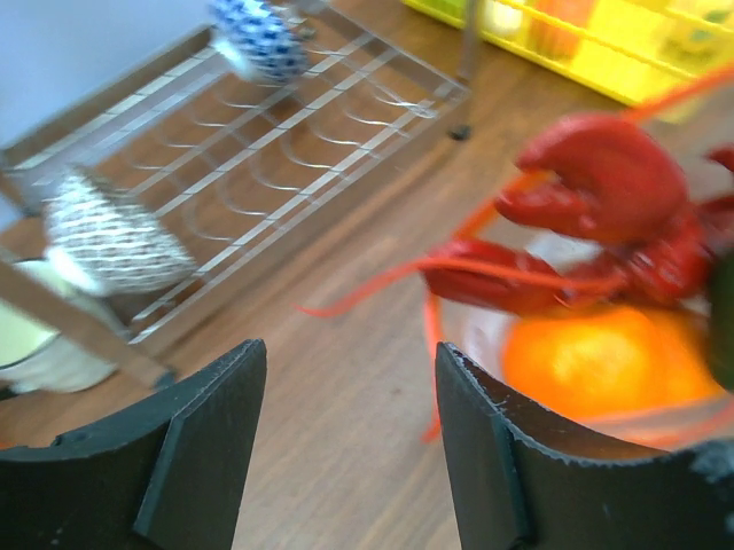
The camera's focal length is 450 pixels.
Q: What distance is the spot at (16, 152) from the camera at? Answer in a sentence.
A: Looking through the camera, the spot at (16, 152) is about 439 mm away.
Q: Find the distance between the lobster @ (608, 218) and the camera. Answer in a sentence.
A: From where the picture was taken, the lobster @ (608, 218) is about 165 mm away.
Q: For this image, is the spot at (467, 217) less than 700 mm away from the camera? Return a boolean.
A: True
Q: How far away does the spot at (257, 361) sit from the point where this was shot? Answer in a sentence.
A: The spot at (257, 361) sits 137 mm from the camera.
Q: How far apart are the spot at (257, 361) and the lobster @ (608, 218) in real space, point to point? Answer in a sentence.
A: Measured point to point, the spot at (257, 361) and the lobster @ (608, 218) are 135 mm apart.
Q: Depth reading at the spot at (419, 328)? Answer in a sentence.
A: Along the camera's viewing axis, the spot at (419, 328) is 396 mm out.
